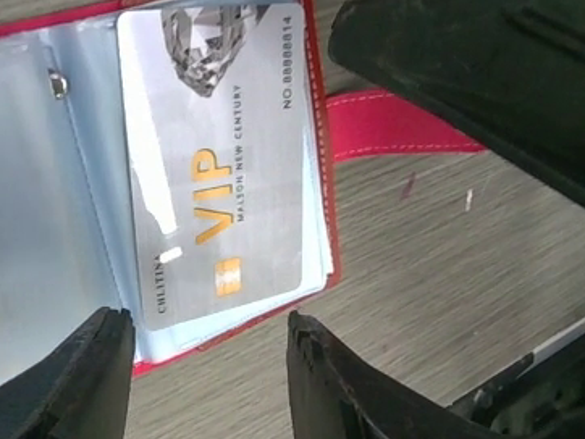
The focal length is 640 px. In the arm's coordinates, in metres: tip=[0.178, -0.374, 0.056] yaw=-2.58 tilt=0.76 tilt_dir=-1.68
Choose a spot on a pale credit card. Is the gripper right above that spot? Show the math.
Pale credit card: pixel (214, 76)
Going straight down, the gripper lands at: (144, 280)
Gap right in the image ≈ 0.021 m
Gap up in the image ≈ 0.055 m
Image right, in the arm's axes = (cos(yaw), sin(yaw)) = (cos(-2.58), sin(-2.58)) = (-0.846, -0.533)
Image up, in the arm's axes = (-sin(yaw), cos(yaw)) = (0.533, -0.846)
Move = gap right · image right + gap up · image up = 0.021 · (-0.846, -0.533) + 0.055 · (0.533, -0.846) = (0.012, -0.058) m
Target = tip + move = (0.178, -0.374) + (0.012, -0.058) = (0.190, -0.432) m
Length of the move = √(0.012² + (-0.058)²) = 0.059 m
Lined up (within 0.02 m)? 0.059 ≥ 0.02, so no
